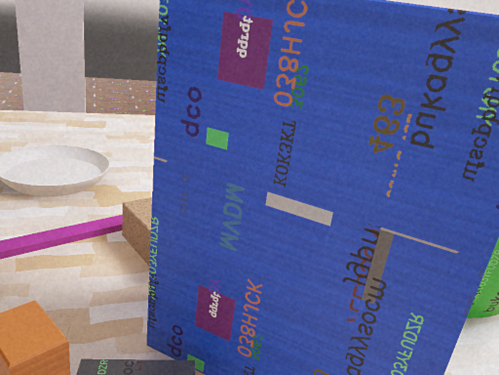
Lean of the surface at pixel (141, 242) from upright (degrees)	0°
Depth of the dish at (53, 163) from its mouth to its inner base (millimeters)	13 millimeters
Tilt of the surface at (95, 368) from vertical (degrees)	90°
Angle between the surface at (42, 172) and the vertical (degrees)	90°
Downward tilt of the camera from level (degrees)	24°
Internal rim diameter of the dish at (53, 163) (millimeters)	113 millimeters
